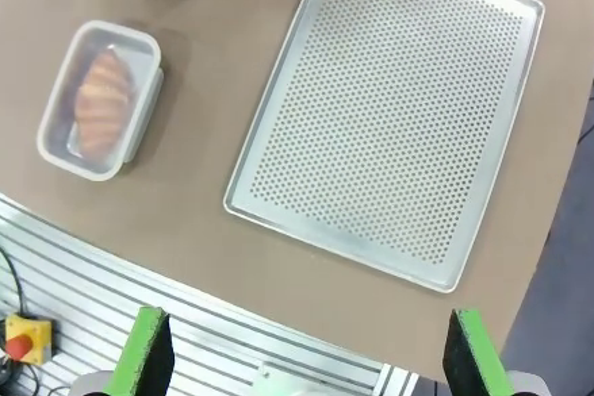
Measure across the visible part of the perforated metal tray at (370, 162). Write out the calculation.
Physical size ≈ 30.6 cm
Edge pixels: (276, 64), (503, 149)
Apparent size = sqrt((503 - 276)^2 + (149 - 64)^2) = 242 px
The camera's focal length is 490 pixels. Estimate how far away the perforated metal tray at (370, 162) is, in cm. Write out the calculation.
Depth = focal length * physical size / apparent size = 490 * 30.6 / 242 = 62.0 cm
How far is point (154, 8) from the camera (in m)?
0.628
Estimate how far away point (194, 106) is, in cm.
61.8
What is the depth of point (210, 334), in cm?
74.4
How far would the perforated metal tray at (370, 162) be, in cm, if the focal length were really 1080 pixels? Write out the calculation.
Depth = focal length * physical size / apparent size = 1080 * 30.6 / 242 = 136.6 cm
